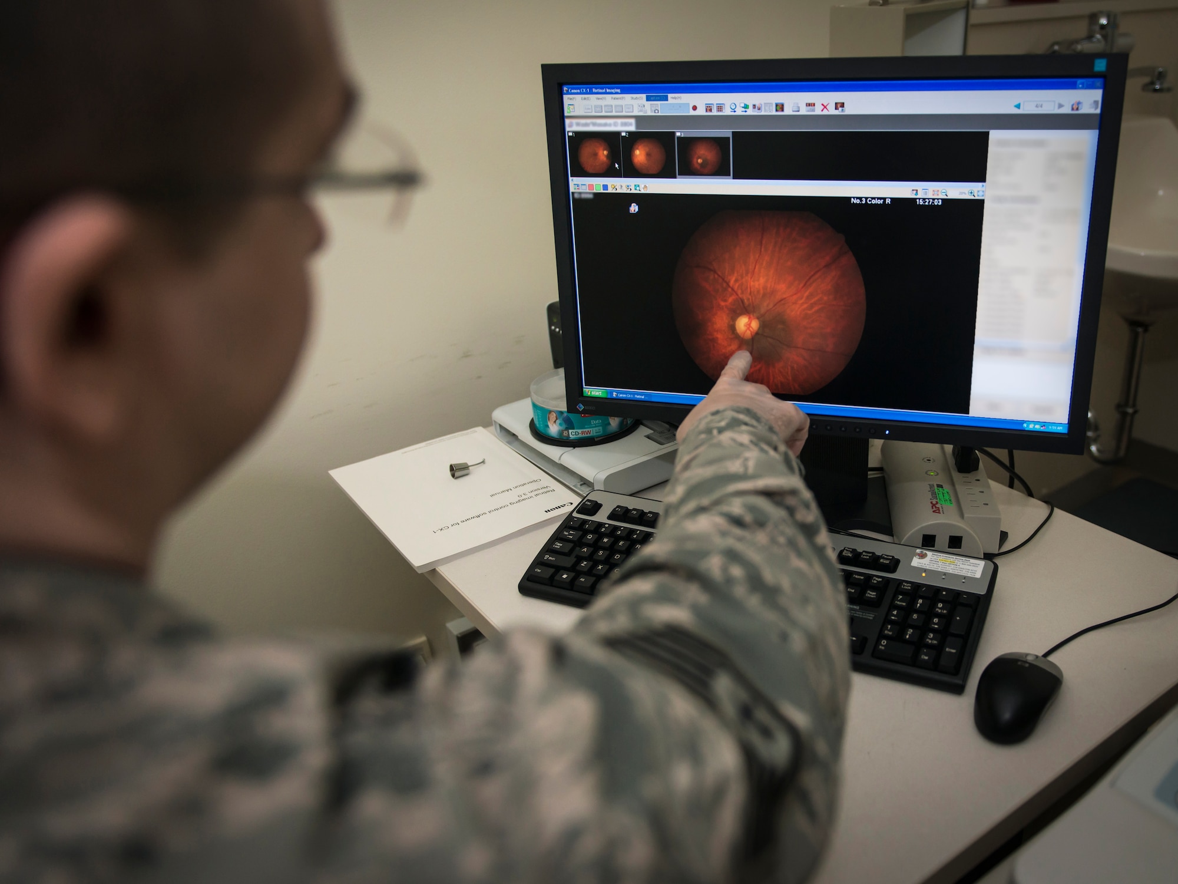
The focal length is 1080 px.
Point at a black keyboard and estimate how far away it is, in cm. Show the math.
Pixel: (876, 579)
Edge pixels: (548, 540), (982, 624)
Size in the image = sqrt((982 - 548)**2 + (624 - 540)**2) = 442 px
Physical size ~ 39.4 cm
Depth = focal length * physical size / size in the image = 1080 * 39.4 / 442 = 96.3 cm
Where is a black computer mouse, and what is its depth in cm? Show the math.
Pixel: (1014, 695)
Edge pixels: (982, 735), (1046, 657)
Size in the image = sqrt((1046 - 982)**2 + (735 - 657)**2) = 101 px
Physical size ~ 7.8 cm
Depth = focal length * physical size / size in the image = 1080 * 7.8 / 101 = 83.4 cm
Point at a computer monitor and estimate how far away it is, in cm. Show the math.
Pixel: (840, 239)
Edge pixels: (557, 220), (1104, 253)
Size in the image = sqrt((1104 - 557)**2 + (253 - 220)**2) = 548 px
Physical size ~ 51.1 cm
Depth = focal length * physical size / size in the image = 1080 * 51.1 / 548 = 100.7 cm
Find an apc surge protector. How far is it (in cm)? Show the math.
Pixel: (939, 501)
Edge pixels: (881, 450), (996, 550)
Size in the image = sqrt((996 - 881)**2 + (550 - 450)**2) = 152 px
Physical size ~ 15.0 cm
Depth = focal length * physical size / size in the image = 1080 * 15.0 / 152 = 106.6 cm
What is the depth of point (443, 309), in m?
1.435
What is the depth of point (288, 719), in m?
0.515
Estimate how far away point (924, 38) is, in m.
1.373
